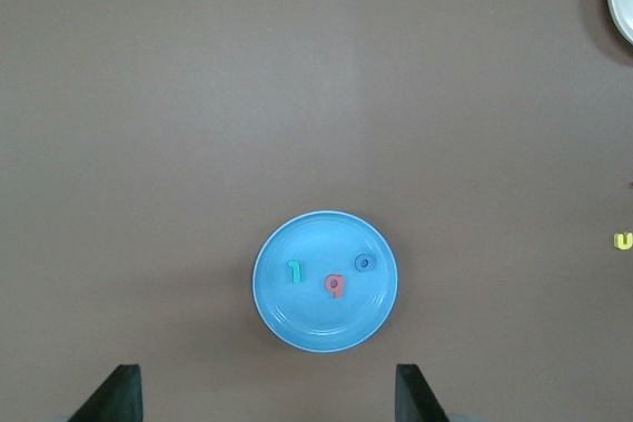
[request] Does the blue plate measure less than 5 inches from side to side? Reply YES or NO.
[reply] NO.
